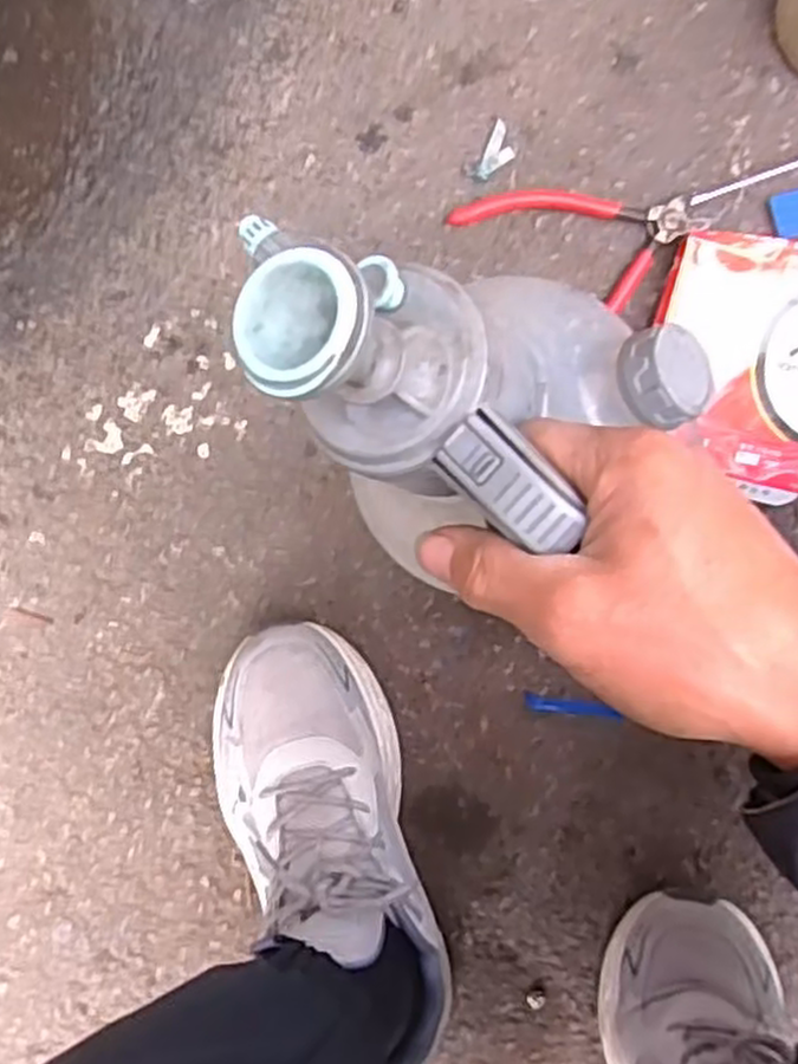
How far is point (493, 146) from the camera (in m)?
0.54
